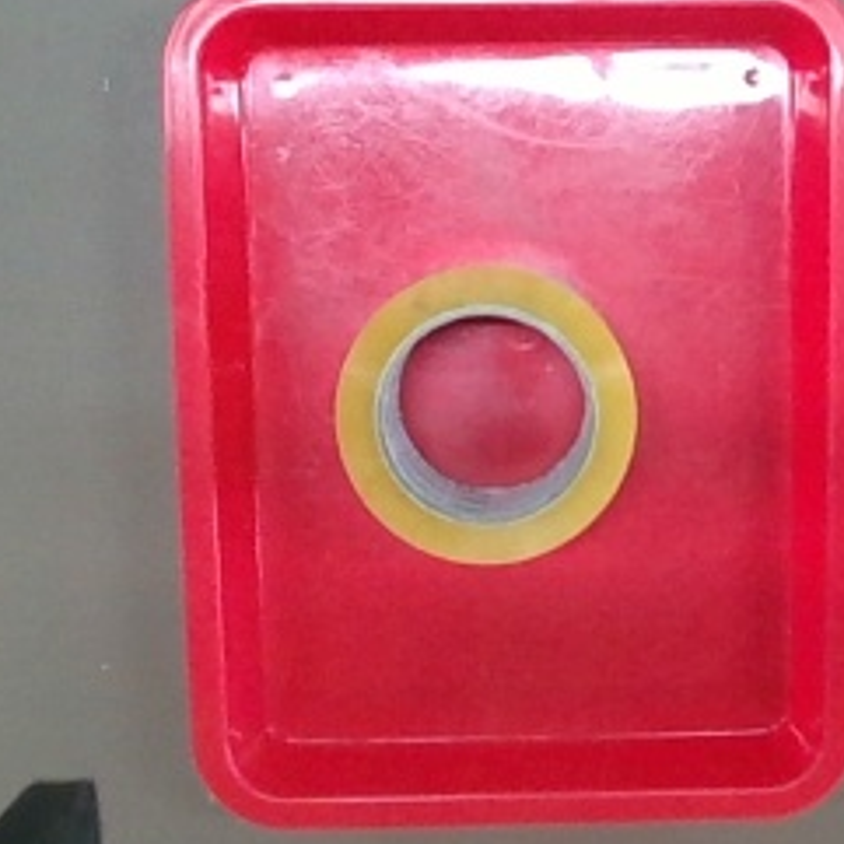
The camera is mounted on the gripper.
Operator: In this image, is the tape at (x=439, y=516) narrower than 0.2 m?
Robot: yes
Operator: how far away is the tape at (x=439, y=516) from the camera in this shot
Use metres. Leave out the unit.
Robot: 0.501
